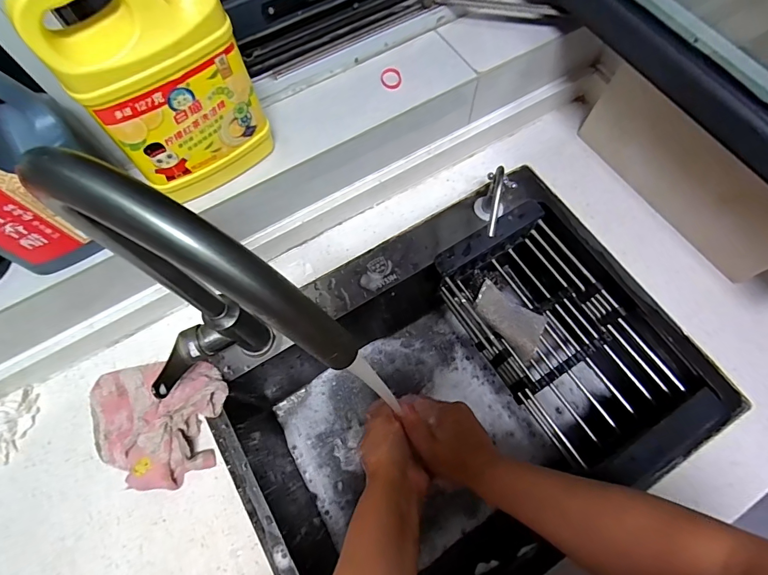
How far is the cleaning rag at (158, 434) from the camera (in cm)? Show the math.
Opposite edges: (89, 395), (227, 395)
Real size ~ 16.7 cm
Size in pixels = 227 - 89 = 138 px
Focal length ~ 410 px
Depth = focal length * real size / size in pixels = 410 * 16.7 / 138 = 49.6 cm
